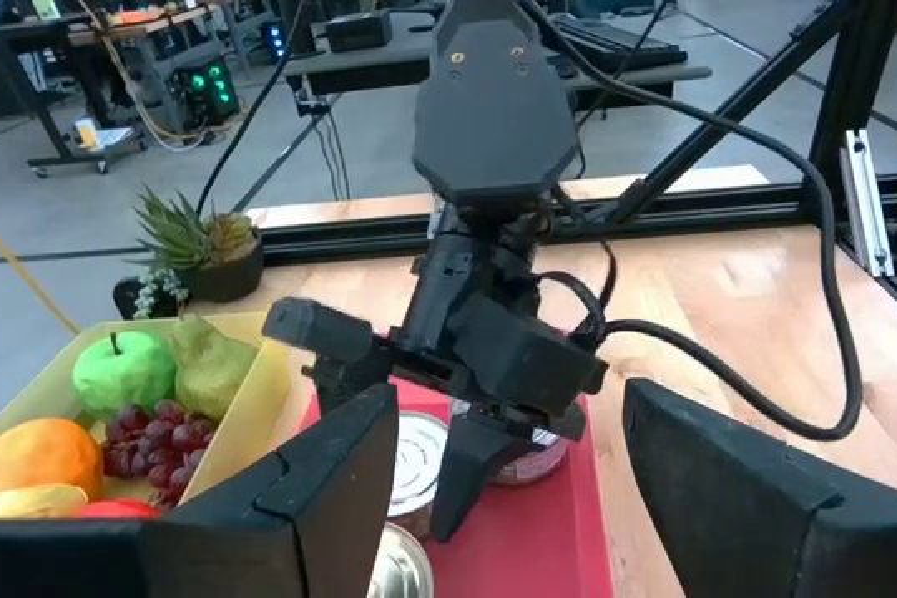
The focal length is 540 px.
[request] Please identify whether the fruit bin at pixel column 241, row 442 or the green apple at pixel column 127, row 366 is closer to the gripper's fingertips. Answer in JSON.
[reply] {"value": "fruit bin"}
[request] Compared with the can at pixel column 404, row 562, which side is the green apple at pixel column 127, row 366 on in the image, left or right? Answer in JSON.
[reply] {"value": "left"}
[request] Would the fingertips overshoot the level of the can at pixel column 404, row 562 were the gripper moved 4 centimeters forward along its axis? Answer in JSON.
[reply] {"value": false}
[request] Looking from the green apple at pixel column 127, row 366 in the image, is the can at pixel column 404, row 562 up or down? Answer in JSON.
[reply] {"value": "down"}
